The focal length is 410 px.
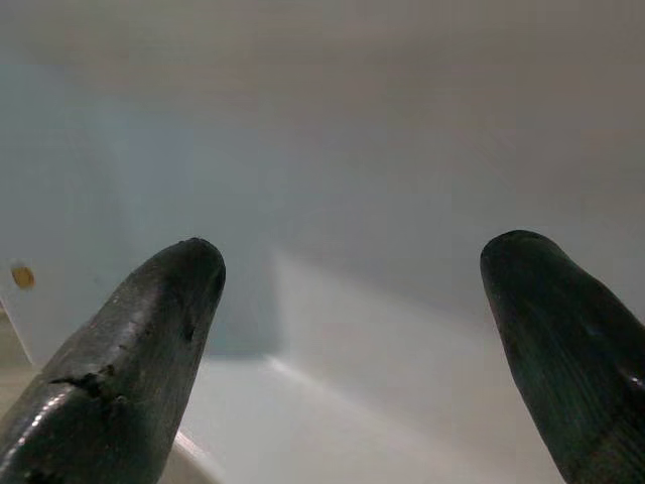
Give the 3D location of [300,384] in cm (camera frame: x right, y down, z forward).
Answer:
(-0.9, 7.6, 20.8)

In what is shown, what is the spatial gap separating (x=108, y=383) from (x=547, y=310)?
0.237 feet

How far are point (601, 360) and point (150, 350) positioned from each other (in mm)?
69

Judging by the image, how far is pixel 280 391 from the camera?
205mm

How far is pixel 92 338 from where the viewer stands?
61 mm

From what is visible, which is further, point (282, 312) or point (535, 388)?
point (282, 312)

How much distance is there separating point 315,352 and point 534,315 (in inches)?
5.75

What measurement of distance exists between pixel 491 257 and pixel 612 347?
34mm

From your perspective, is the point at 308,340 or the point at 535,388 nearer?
the point at 535,388

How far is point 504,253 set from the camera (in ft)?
0.293

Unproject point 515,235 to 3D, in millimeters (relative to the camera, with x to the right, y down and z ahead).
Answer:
(45, 0, 92)

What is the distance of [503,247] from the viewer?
91 mm

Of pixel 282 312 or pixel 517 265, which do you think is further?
pixel 282 312

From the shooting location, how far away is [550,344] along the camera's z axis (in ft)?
0.228

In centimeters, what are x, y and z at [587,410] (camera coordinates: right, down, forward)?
(4.1, 2.7, 6.1)

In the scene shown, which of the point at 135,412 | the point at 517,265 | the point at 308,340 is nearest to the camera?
the point at 135,412

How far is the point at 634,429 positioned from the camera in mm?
57

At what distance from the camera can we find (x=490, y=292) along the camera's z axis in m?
0.093

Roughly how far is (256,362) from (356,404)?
0.197 feet

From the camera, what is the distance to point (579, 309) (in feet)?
0.226

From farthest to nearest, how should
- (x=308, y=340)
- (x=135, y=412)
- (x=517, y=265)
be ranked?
(x=308, y=340), (x=517, y=265), (x=135, y=412)

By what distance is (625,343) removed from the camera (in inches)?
2.39
